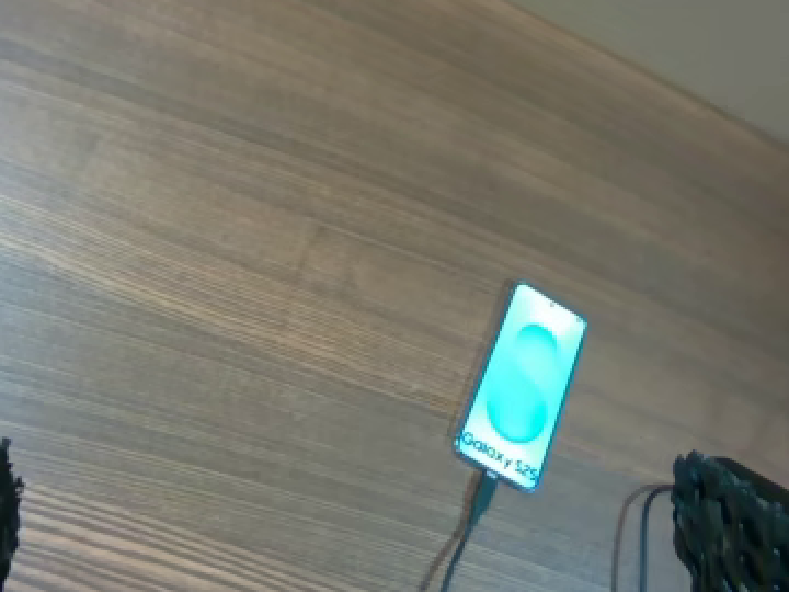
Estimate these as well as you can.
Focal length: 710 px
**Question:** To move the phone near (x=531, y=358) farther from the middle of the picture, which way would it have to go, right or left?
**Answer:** right

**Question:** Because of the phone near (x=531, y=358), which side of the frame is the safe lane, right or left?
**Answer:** left

